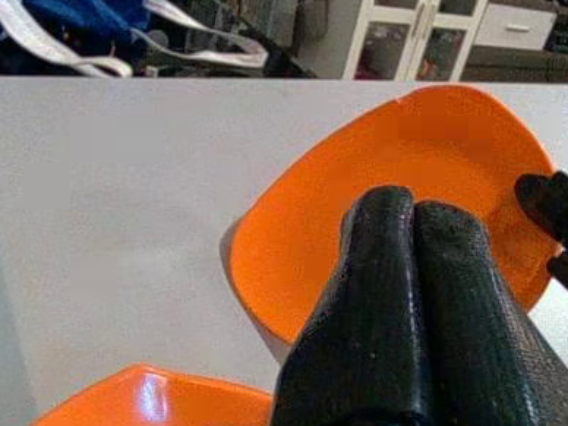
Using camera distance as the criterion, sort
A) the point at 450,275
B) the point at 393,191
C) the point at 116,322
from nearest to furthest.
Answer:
the point at 450,275 → the point at 393,191 → the point at 116,322

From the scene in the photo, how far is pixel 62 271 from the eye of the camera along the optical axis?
0.409 meters

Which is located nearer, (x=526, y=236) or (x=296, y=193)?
(x=526, y=236)

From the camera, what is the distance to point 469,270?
0.072 meters

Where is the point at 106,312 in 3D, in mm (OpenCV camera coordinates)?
(-107, 61, 384)

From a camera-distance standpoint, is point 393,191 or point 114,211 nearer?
point 393,191

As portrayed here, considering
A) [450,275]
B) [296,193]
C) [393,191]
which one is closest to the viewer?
[450,275]

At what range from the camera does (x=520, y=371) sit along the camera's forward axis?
0.195 ft

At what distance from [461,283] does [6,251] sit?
1.314ft

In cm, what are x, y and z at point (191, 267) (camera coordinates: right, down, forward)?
(-6.3, 3.8, 43.0)

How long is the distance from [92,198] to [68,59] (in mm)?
292

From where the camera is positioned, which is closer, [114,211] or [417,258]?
[417,258]

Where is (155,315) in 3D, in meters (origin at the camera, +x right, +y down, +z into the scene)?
(-0.079, 0.064, 0.389)

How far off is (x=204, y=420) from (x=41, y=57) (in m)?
0.549

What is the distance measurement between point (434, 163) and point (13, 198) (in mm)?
308

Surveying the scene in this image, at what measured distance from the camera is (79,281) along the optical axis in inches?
15.83

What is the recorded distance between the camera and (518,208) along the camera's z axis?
14.18 inches

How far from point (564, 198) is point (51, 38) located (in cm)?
60.8

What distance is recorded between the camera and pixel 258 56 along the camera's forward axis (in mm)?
850

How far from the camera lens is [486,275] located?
0.071 metres

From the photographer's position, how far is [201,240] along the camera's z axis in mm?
456

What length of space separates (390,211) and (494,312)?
2.6 centimetres

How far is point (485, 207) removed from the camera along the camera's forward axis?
0.376m
